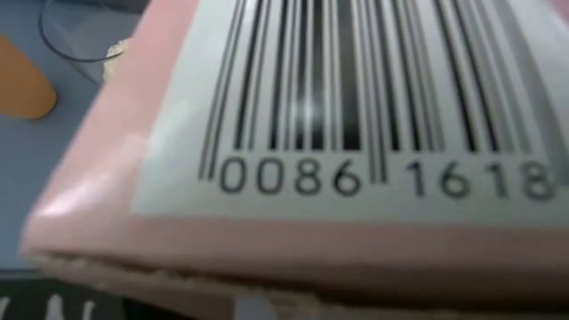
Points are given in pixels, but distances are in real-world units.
### How far does the spot at pixel (x=71, y=108) sit from the spot at pixel (x=60, y=106)? Tell me briefly.
Approximately 1.4 cm.

### What is the depth value of the spot at pixel (x=15, y=92)? Tell me briefly.
I'd say 29.9 cm.

### Which has the lower depth value, the spot at pixel (x=60, y=106) or the spot at pixel (x=17, y=262)? Tell me briefly.
It looks like the spot at pixel (x=17, y=262) is nearer.

### camera to the spot at pixel (x=71, y=108) distance pls
Tell me briefly.
Looks like 35.7 cm.

### The spot at pixel (x=29, y=123) is how far from the camera? Tell me briefly.
Somewhere near 34.8 cm.

### Tell me which of the spot at pixel (x=20, y=92) and the spot at pixel (x=128, y=36) is more distant from the lens. Tell me briefly.
The spot at pixel (x=128, y=36) is the more distant one.

### In the actual world, the spot at pixel (x=15, y=92) is how far from the spot at pixel (x=17, y=262)? Tell me briefly.
17.8 cm or so.

